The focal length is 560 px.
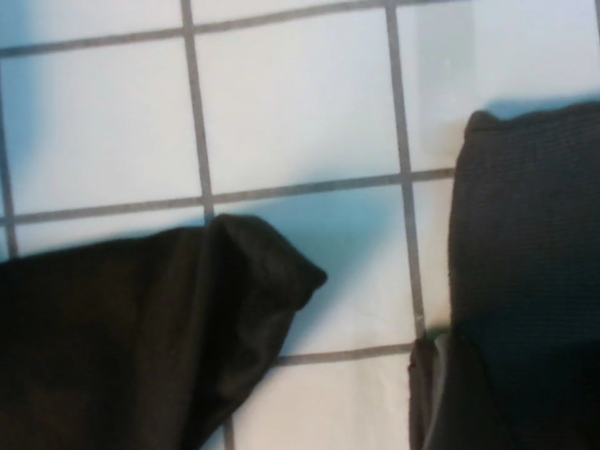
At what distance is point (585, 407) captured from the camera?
0.391 ft

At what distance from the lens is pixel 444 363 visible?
10.1 cm

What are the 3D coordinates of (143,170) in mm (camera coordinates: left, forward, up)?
(36, 133, 12)

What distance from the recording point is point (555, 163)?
119 mm

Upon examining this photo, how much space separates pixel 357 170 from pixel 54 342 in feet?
0.251

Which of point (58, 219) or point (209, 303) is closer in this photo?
point (209, 303)

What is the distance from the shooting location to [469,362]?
0.328ft

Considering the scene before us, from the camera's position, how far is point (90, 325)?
0.126 metres

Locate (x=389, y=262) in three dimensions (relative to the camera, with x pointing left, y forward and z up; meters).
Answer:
(-0.020, 0.126, -0.008)

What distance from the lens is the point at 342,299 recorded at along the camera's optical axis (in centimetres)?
12.8

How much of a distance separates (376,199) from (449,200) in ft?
0.054

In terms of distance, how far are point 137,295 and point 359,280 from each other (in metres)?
0.049

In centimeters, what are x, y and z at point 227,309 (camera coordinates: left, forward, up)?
(1.4, 11.4, -1.7)

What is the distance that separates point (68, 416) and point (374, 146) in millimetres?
89

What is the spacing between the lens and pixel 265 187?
0.129 metres

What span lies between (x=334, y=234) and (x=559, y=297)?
5.1 cm

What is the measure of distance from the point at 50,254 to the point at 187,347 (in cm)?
4.0

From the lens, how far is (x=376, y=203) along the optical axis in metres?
0.127

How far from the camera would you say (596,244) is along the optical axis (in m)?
0.117
